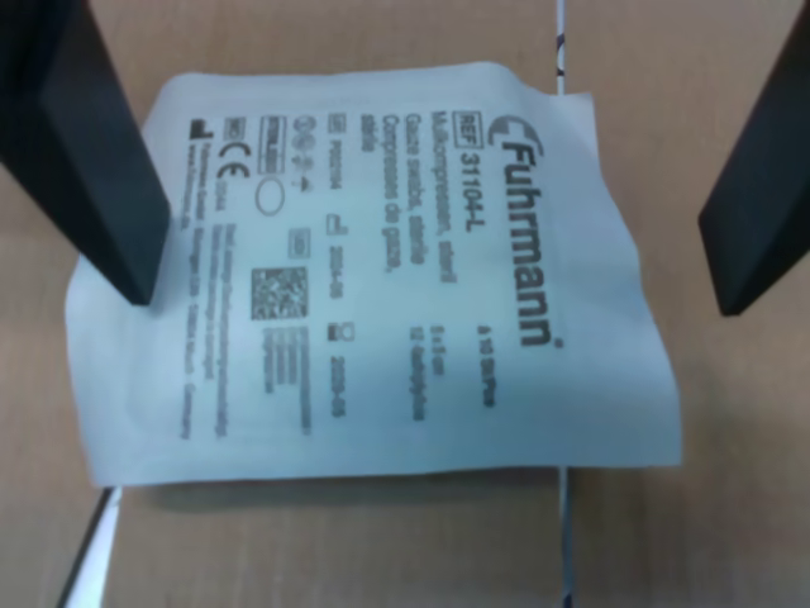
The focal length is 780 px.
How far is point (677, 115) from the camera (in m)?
0.161
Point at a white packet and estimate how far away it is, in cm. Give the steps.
Pixel: (368, 271)
Edges: (71, 283), (637, 262)
Span in the image = √((637 - 71)² + (283 - 262)²) = 566 px
Actual span ≈ 8.7 cm
Depth = focal length · actual span / span in the image = 780 · 8.7 / 566 = 12.0 cm
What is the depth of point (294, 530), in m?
0.129
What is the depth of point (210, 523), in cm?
13.0
